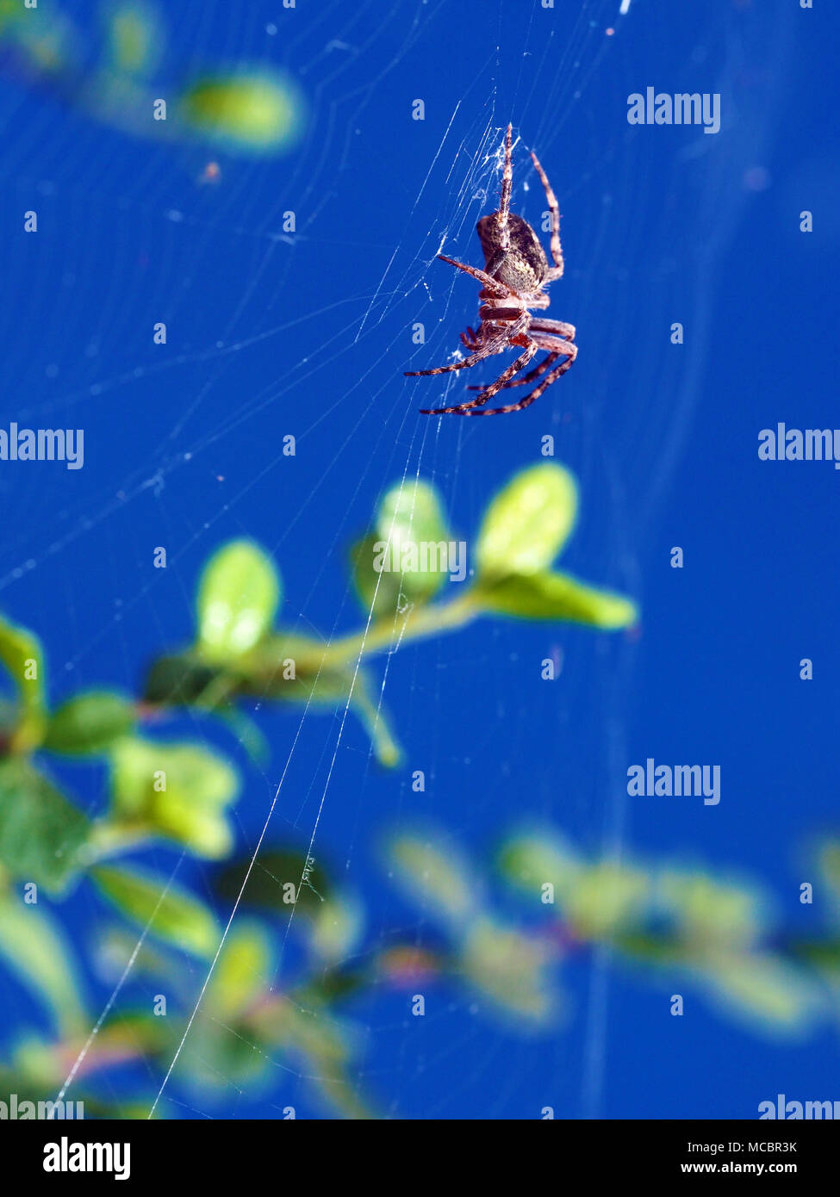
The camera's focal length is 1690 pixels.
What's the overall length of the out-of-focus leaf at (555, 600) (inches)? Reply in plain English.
The longest visible dimension of the out-of-focus leaf at (555, 600) is 0.7 in.
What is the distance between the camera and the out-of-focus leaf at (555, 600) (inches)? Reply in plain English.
From the viewpoint of this photo, the out-of-focus leaf at (555, 600) is 7.4 in away.
